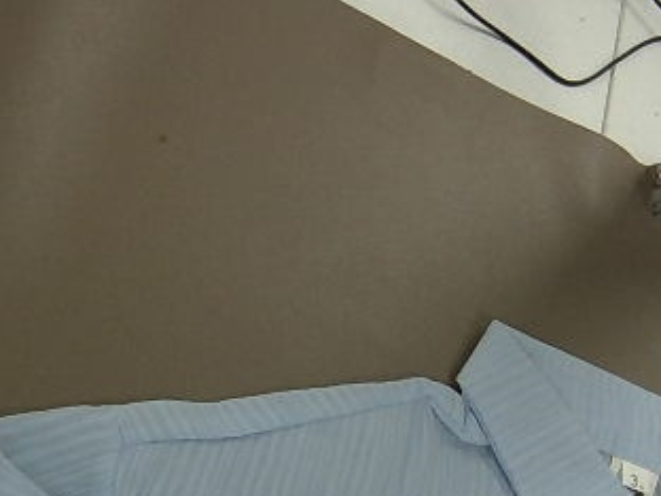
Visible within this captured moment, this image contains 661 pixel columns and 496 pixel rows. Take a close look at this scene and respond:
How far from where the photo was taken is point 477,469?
16.68 inches

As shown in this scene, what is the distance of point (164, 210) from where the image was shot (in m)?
0.41

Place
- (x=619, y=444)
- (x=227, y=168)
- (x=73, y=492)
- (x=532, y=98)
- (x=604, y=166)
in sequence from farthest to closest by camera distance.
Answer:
(x=532, y=98) > (x=604, y=166) > (x=619, y=444) > (x=227, y=168) > (x=73, y=492)

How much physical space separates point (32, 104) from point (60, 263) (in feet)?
0.23

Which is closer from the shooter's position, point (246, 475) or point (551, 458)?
point (246, 475)

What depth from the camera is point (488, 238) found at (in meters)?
0.48

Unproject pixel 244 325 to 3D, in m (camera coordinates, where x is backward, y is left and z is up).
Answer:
(-0.401, 0.035, -0.032)

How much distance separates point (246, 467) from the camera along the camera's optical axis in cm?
37.8

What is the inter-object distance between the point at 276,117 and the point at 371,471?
0.16m

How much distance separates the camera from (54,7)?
41.8cm

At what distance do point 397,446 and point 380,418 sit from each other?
1.3 centimetres

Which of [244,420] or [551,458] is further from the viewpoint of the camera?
[551,458]

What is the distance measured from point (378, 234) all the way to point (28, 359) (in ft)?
0.55

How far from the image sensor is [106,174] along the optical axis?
400mm

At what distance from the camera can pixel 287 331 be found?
409mm

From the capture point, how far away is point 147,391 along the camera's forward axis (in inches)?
14.66

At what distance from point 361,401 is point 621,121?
385mm

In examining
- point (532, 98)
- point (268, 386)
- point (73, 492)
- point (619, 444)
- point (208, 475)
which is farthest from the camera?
point (532, 98)

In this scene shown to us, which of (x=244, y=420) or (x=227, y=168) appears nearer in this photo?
(x=244, y=420)

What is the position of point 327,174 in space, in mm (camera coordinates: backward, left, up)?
(-448, 2, 33)

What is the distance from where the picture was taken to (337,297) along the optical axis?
42.6cm

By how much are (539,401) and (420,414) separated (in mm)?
61

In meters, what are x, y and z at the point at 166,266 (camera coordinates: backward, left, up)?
(-0.396, 0.066, -0.007)
